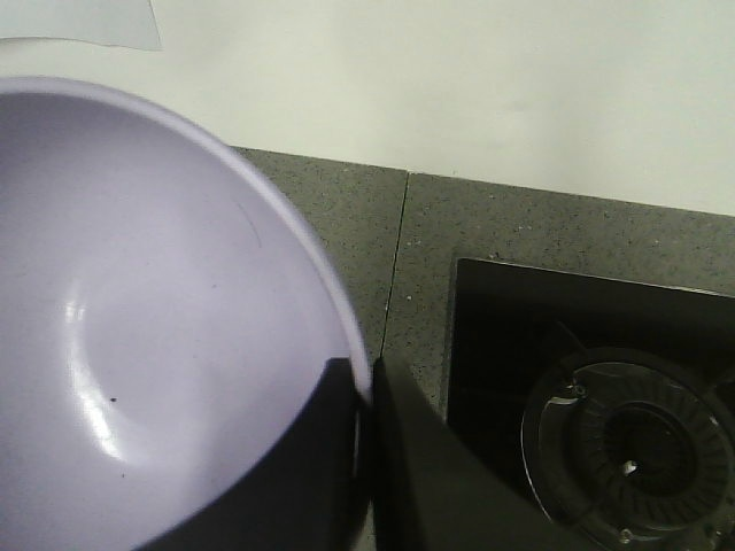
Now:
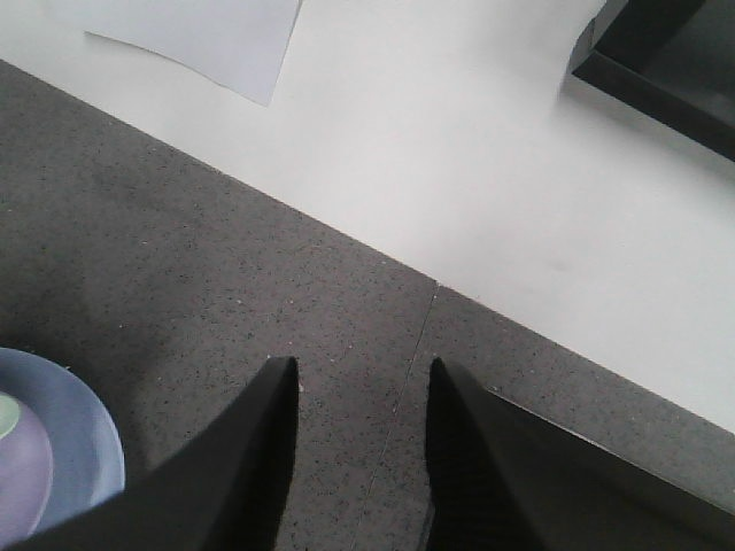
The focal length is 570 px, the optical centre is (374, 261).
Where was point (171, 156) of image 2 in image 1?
hidden
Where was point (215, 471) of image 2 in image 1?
on the gripper
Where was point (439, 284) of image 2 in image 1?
[410, 172]
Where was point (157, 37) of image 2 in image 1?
[33, 21]
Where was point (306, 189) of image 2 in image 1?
[241, 123]
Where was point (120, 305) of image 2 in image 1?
hidden
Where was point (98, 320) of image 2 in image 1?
hidden
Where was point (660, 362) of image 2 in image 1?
[668, 171]
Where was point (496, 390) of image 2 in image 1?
[493, 258]
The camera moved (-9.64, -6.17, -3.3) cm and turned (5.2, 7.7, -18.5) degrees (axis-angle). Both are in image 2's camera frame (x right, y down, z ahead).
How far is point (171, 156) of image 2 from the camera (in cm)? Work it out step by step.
Match in image 1: hidden, so can't triangulate
Estimated depth ≈ 62.4 cm
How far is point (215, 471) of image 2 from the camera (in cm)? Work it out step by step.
Match in image 1: it moves with the camera, so can't triangulate
Estimated depth ≈ 7.4 cm
